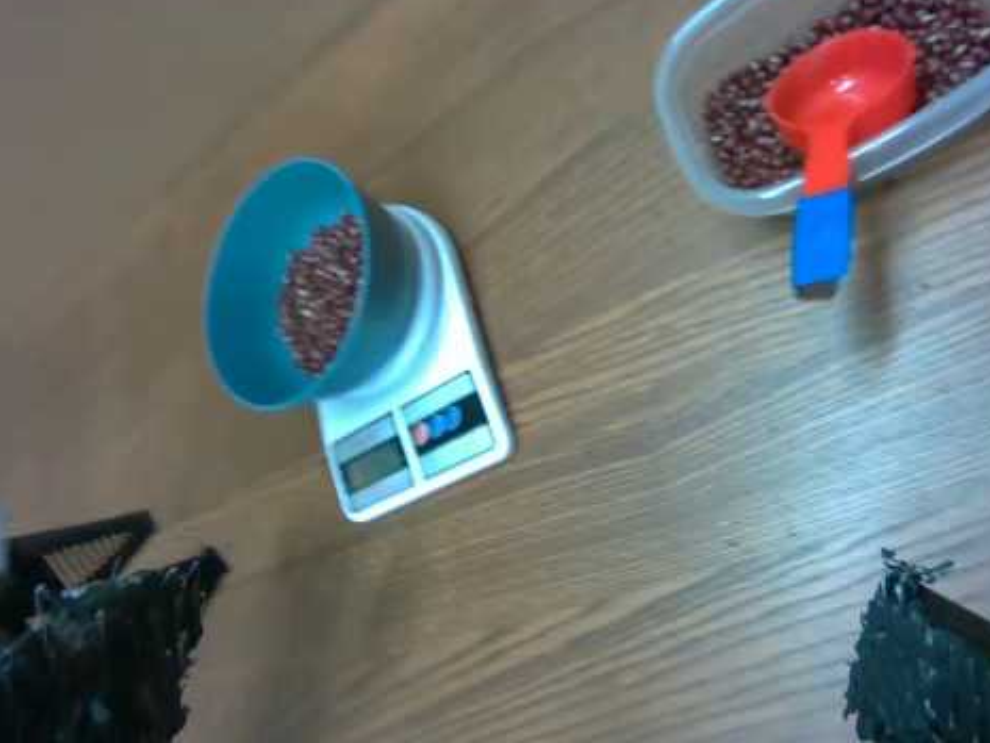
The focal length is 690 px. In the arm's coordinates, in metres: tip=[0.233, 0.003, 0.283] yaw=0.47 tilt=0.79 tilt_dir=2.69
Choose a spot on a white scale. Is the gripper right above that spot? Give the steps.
White scale: pixel (416, 426)
Going straight down, the gripper lands at: (845, 517)
Gap right in the image ≈ -0.269 m
Gap up in the image ≈ 0.054 m
Image right, in the arm's axes = (cos(yaw), sin(yaw)) = (cos(0.47), sin(0.47)) = (0.892, 0.453)
Image up, in the arm's axes = (-sin(yaw), cos(yaw)) = (-0.453, 0.892)
Move = gap right × image right + gap up × image up = -0.269 × (0.892, 0.453) + 0.054 × (-0.453, 0.892) = (-0.264, -0.074) m
Goal = tip + move = (0.233, 0.003) + (-0.264, -0.074) = (-0.031, -0.071) m
Distance to move = √((-0.264)² + (-0.074)²) = 0.274 m
Lined up (within 0.02 m)? 0.274 ≥ 0.02, so no
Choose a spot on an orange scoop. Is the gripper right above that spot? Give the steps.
Orange scoop: pixel (842, 94)
Going straight down, the gripper lands at: (845, 517)
Gap right in the image ≈ 0.017 m
Gap up in the image ≈ 0.203 m
Image right, in the arm's axes = (cos(yaw), sin(yaw)) = (cos(0.47), sin(0.47)) = (0.892, 0.453)
Image up, in the arm's axes = (-sin(yaw), cos(yaw)) = (-0.453, 0.892)
Move = gap right × image right + gap up × image up = 0.017 × (0.892, 0.453) + 0.203 × (-0.453, 0.892) = (-0.077, 0.189) m
Goal = tip + move = (0.233, 0.003) + (-0.077, 0.189) = (0.156, 0.192) m
Distance to move = √((-0.077)² + 0.189²) = 0.204 m
Lined up (within 0.02 m)? 0.204 ≥ 0.02, so no
